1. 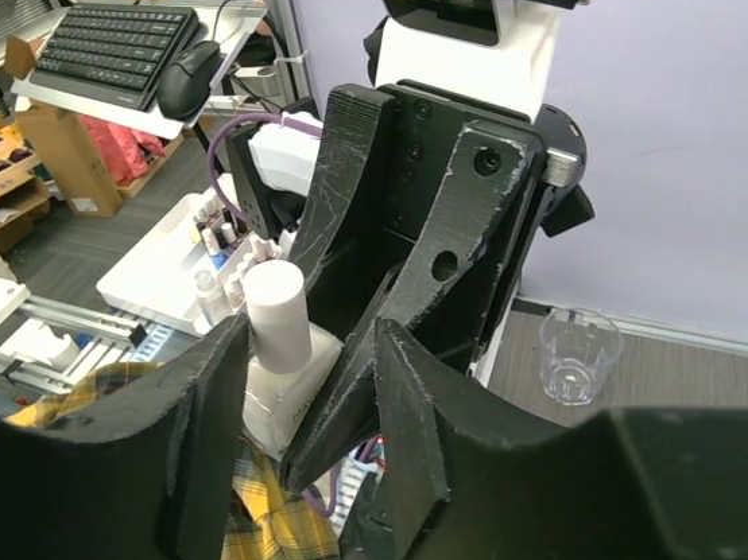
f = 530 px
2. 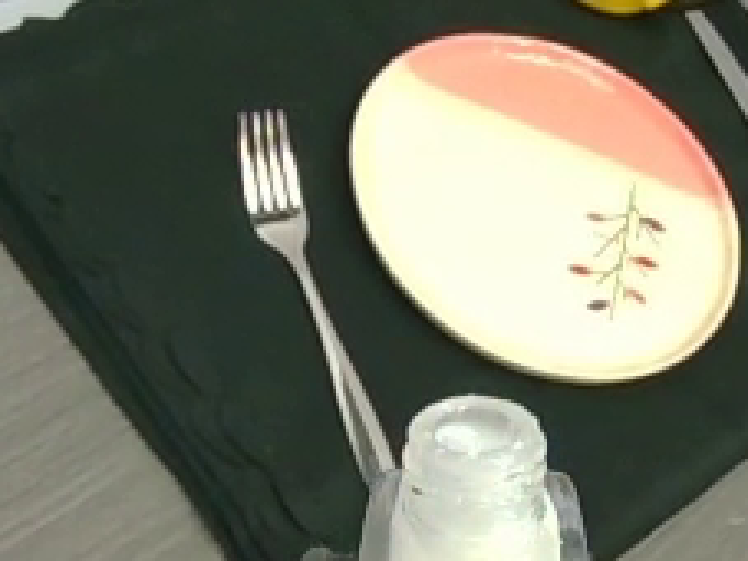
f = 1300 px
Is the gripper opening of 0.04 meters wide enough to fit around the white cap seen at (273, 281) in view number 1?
yes
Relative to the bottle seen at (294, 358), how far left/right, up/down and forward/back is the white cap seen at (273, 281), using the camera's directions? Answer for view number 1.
left 0.005 meters, up 0.022 meters, back 0.012 meters
